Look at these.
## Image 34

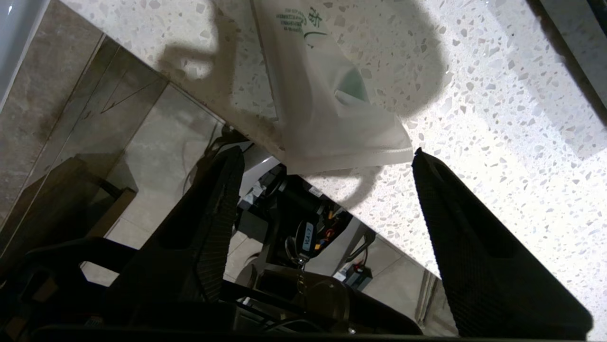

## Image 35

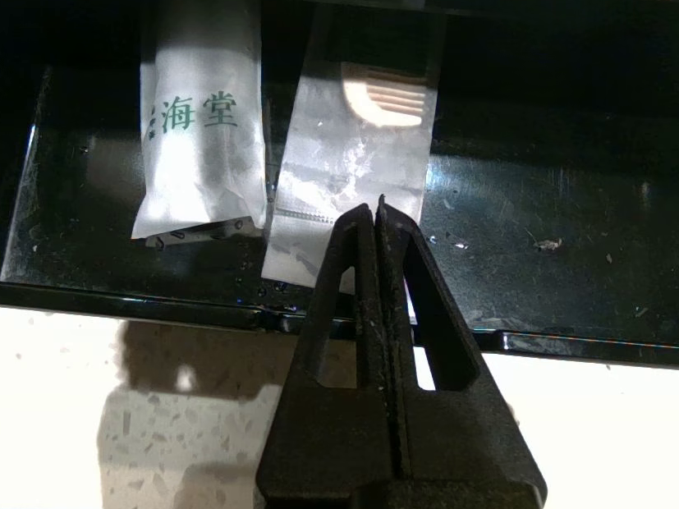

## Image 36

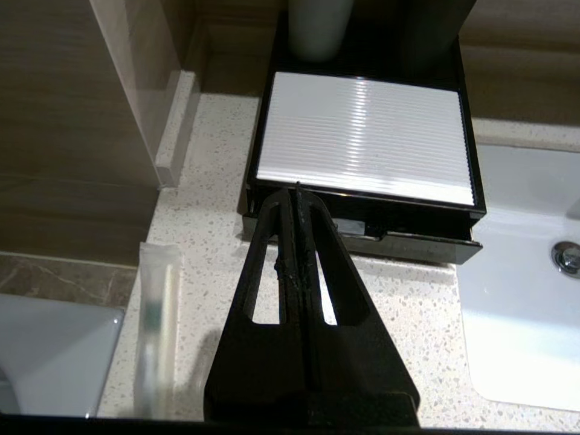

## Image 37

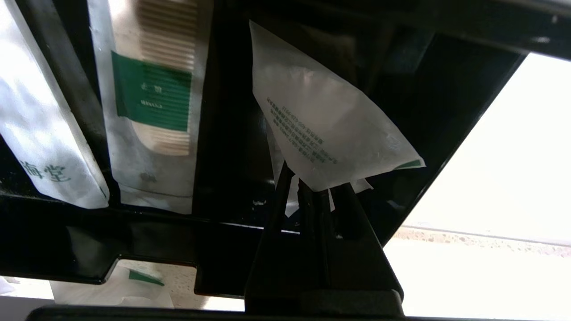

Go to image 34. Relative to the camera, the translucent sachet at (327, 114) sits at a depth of 13.3 cm.
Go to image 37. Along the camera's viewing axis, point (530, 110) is 15.5 cm out.
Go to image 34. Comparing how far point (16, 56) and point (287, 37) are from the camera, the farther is point (16, 56).
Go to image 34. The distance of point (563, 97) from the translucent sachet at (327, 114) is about 12.7 cm.
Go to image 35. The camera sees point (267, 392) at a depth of 15.1 cm.
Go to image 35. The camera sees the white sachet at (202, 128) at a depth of 13.3 cm.
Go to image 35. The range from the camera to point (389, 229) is 11.5 cm.
